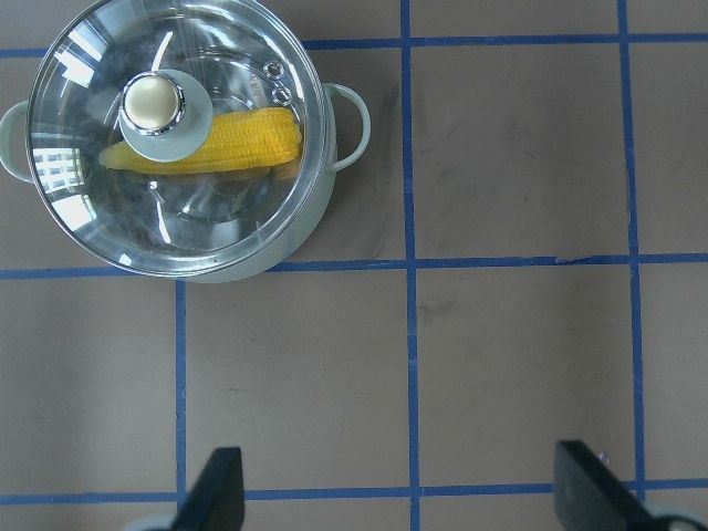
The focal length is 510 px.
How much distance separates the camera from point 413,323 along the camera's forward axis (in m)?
0.538

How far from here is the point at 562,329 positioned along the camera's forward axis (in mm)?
538

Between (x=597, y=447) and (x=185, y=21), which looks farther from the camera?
(x=597, y=447)

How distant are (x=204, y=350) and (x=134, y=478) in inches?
6.03

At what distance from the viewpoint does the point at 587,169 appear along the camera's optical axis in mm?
542

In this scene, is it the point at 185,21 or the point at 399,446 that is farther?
the point at 399,446

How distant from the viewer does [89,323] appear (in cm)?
53.9

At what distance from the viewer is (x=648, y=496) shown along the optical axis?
0.533 metres

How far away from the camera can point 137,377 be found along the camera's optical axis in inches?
21.17

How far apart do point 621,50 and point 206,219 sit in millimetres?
469

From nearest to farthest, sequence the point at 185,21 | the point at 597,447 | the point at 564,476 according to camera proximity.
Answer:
the point at 564,476 → the point at 185,21 → the point at 597,447

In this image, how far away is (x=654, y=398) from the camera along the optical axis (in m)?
0.535

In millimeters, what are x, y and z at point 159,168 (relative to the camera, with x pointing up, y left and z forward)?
(85, 183, 467)

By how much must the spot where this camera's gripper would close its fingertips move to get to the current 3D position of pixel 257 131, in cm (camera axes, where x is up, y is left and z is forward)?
(17.5, 10.2, 28.9)

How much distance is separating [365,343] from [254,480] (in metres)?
0.184

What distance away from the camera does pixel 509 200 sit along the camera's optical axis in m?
0.541

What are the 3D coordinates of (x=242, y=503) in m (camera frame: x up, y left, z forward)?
(-0.069, 0.034, 0.146)

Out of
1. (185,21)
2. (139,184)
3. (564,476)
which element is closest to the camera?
(564,476)

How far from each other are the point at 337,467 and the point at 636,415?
318 millimetres

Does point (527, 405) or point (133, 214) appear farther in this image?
point (527, 405)

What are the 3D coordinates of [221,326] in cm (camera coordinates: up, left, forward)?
(-6.8, 14.6, 53.9)

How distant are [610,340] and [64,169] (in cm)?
54.5

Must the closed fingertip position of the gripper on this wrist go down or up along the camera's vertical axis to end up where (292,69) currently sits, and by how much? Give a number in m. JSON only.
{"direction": "up", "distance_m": 0.218}

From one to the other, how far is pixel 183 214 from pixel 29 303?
0.205 m

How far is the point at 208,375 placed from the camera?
53.8 cm

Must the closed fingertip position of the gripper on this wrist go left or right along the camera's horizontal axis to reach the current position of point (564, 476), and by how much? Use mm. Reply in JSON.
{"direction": "right", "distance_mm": 44}

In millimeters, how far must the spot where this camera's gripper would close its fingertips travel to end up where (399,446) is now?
399
